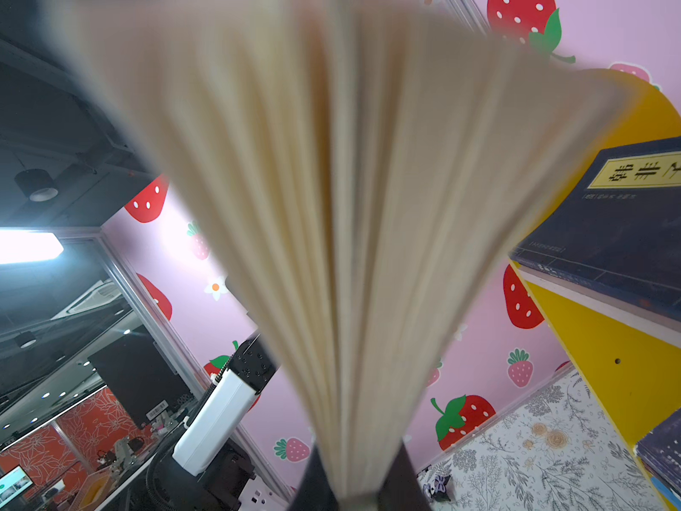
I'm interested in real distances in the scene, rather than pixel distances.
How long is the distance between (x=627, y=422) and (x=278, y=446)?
75.4 centimetres

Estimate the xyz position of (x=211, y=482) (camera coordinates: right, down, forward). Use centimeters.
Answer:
(-19.0, 31.5, 44.7)

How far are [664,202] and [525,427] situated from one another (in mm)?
602

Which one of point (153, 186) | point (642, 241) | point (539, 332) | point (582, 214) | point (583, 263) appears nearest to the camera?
point (642, 241)

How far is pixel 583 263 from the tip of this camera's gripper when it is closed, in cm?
19.5

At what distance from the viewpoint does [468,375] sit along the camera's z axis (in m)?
0.72

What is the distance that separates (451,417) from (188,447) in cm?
60.9

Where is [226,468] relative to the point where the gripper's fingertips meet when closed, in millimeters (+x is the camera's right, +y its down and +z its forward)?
(-184, 266, 378)

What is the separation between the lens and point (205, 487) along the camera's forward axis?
1.444 ft

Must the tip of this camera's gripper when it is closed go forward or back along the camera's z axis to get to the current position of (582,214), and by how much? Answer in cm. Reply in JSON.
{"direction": "forward", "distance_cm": 13.9}

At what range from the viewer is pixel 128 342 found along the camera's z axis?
822 mm

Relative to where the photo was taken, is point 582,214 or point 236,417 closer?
point 582,214

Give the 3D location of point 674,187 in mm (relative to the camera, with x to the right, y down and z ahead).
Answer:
(224, -43, 175)

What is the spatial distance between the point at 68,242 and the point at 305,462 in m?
0.77

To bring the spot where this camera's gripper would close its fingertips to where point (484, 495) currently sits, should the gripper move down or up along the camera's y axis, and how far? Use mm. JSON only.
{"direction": "down", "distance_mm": 386}

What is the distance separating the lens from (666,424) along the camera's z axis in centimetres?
28.1

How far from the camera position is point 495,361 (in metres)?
0.71

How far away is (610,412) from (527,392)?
19.28 inches

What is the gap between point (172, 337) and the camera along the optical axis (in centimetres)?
78.3

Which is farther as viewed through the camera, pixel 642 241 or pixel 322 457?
pixel 642 241

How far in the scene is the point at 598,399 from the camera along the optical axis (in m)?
0.29

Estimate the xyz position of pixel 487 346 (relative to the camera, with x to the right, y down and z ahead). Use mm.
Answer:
(375, 216, 710)

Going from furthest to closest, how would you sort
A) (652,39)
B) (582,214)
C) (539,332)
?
(539,332)
(652,39)
(582,214)

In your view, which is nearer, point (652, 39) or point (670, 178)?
point (670, 178)

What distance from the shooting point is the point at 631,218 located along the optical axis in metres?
0.18

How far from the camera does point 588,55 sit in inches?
18.11

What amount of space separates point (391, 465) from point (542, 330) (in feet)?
2.67
